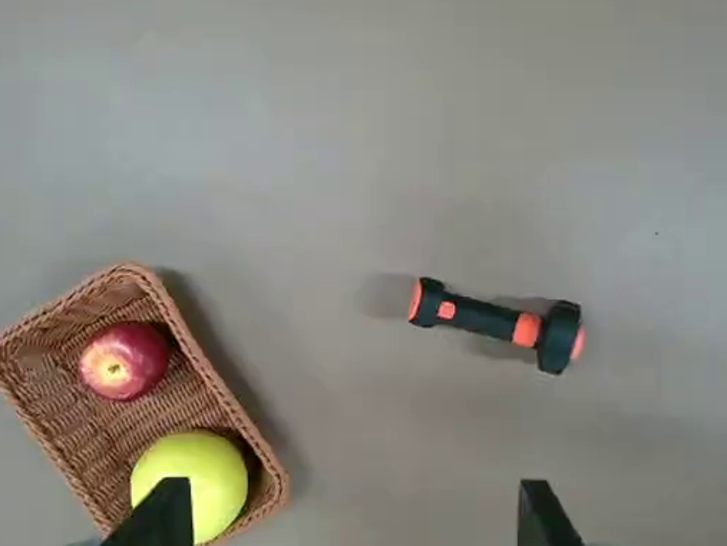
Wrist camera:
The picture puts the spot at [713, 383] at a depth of sixty centimetres.
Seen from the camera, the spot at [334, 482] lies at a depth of sixty-two centimetres.
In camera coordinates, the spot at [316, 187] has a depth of fifty-nine centimetres.
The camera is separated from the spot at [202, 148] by fifty-nine centimetres.
